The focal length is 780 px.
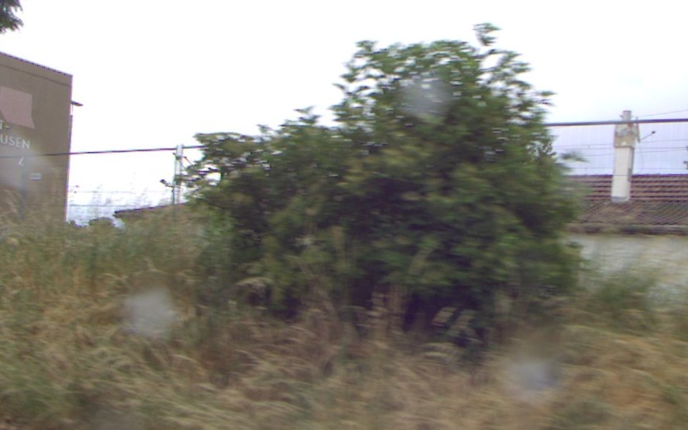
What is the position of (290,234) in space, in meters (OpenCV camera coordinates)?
(-0.48, 0.18, 7.17)

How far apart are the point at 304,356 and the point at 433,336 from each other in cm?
111

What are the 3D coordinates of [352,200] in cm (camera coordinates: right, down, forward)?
(9, -12, 680)

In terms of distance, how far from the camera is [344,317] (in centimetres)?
672

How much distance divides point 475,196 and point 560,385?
2.11 metres

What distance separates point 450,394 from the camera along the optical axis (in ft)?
18.8

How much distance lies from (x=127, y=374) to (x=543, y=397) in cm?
297

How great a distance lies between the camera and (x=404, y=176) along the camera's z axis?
250 inches

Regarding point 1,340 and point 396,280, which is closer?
point 396,280

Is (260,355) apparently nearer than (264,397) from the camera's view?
No

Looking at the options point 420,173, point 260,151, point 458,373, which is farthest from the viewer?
point 260,151

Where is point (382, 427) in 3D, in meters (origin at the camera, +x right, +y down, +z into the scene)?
(0.24, 1.27, 4.74)

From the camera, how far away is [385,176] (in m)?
6.29

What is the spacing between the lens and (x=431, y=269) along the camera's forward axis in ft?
19.8

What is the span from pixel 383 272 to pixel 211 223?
2.92 meters

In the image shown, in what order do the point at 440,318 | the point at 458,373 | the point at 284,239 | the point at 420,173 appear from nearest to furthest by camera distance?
1. the point at 458,373
2. the point at 420,173
3. the point at 440,318
4. the point at 284,239

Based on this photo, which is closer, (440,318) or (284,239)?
(440,318)

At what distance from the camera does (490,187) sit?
21.6ft

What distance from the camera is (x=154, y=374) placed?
574 cm

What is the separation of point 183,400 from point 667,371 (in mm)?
3439

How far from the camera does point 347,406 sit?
546 centimetres

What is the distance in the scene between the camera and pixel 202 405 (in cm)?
519

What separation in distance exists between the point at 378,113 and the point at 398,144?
1.29 ft
